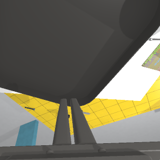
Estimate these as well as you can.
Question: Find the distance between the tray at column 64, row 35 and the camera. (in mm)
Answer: Around 224 mm.

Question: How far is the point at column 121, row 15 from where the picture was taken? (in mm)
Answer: Around 219 mm.

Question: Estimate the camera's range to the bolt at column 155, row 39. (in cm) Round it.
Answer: Around 26 cm.

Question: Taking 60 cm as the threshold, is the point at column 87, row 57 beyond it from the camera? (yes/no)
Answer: No.

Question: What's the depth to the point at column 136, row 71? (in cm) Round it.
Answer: Around 31 cm.

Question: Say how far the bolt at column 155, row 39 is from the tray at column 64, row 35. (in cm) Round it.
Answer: Around 17 cm.

